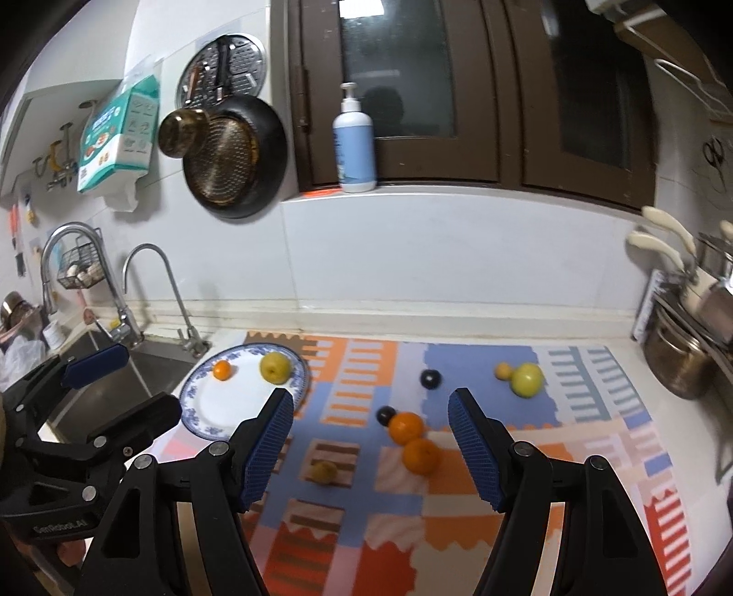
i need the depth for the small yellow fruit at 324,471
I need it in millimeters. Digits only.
261

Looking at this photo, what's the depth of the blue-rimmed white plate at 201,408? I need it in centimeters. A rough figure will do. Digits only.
36

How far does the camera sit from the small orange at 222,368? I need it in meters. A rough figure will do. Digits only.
0.41

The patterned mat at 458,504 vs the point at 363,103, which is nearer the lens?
patterned mat at 458,504

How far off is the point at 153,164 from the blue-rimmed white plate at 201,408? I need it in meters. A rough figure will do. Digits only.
0.52

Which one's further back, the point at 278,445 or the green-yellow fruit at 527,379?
green-yellow fruit at 527,379

